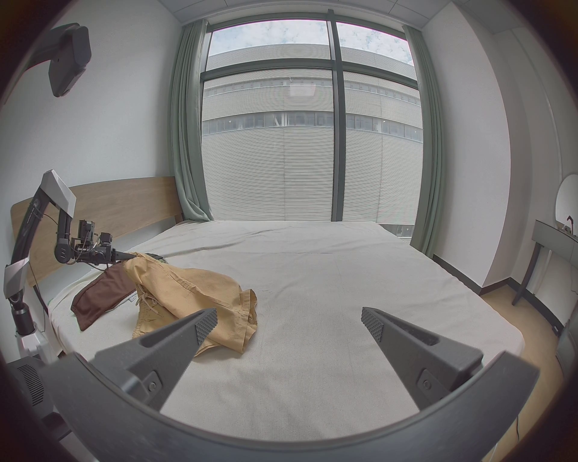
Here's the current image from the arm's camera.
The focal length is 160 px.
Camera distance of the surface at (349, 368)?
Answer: About 0.249 meters
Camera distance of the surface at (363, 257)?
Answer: About 0.729 meters
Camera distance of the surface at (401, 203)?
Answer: About 1.417 meters
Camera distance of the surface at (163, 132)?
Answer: About 1.130 meters
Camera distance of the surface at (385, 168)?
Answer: About 1.334 meters
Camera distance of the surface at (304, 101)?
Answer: About 1.260 meters
